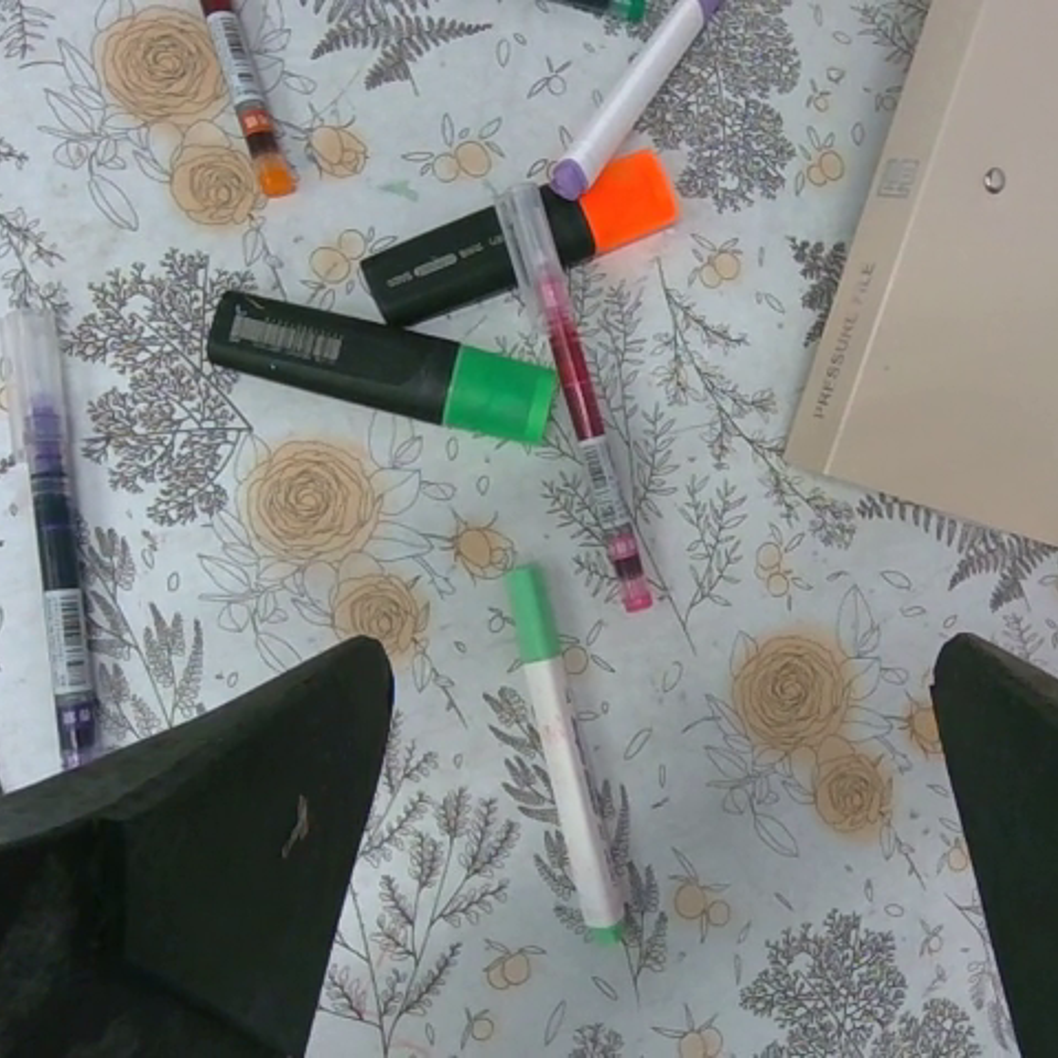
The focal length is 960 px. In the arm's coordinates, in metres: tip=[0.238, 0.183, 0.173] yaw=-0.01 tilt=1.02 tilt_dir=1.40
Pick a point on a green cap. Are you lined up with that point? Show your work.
Green cap: pixel (497, 402)
Going straight down, the gripper lands at: (546, 657)
Error right in the image: about -0.018 m
Error up in the image: about 0.080 m
Image right, in the arm's axes = (cos(yaw), sin(yaw)) = (cos(-0.01), sin(-0.01)) = (1.000, -0.010)
Image up, in the arm's axes = (-sin(yaw), cos(yaw)) = (0.010, 1.000)
Move = error right * image right + error up * image up = -0.018 * (1.000, -0.010) + 0.080 * (0.010, 1.000) = (-0.017, 0.080) m
Target = tip + move = (0.238, 0.183) + (-0.017, 0.080) = (0.221, 0.263) m
Distance to move = sqrt((-0.017)^2 + 0.080^2) = 0.082 m
Lined up (within 0.02 m)? 0.082 >= 0.02, so no
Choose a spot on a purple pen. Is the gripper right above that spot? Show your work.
Purple pen: pixel (29, 331)
Going straight down, the gripper lands at: (546, 657)
Error right in the image: about -0.153 m
Error up in the image: about 0.094 m
Image right, in the arm's axes = (cos(yaw), sin(yaw)) = (cos(-0.01), sin(-0.01)) = (1.000, -0.010)
Image up, in the arm's axes = (-sin(yaw), cos(yaw)) = (0.010, 1.000)
Move = error right * image right + error up * image up = -0.153 * (1.000, -0.010) + 0.094 * (0.010, 1.000) = (-0.152, 0.096) m
Target = tip + move = (0.238, 0.183) + (-0.152, 0.096) = (0.086, 0.279) m
Distance to move = sqrt((-0.152)^2 + 0.096^2) = 0.180 m
Lined up (within 0.02 m)? 0.180 >= 0.02, so no
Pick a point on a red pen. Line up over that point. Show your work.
Red pen: pixel (250, 93)
Going straight down, the gripper lands at: (546, 657)
Error right in the image: about -0.097 m
Error up in the image: about 0.177 m
Image right, in the arm's axes = (cos(yaw), sin(yaw)) = (cos(-0.01), sin(-0.01)) = (1.000, -0.010)
Image up, in the arm's axes = (-sin(yaw), cos(yaw)) = (0.010, 1.000)
Move = error right * image right + error up * image up = -0.097 * (1.000, -0.010) + 0.177 * (0.010, 1.000) = (-0.095, 0.178) m
Target = tip + move = (0.238, 0.183) + (-0.095, 0.178) = (0.143, 0.361) m
Distance to move = sqrt((-0.095)^2 + 0.178^2) = 0.202 m
Lined up already (within 0.02 m)? 0.202 >= 0.02, so no
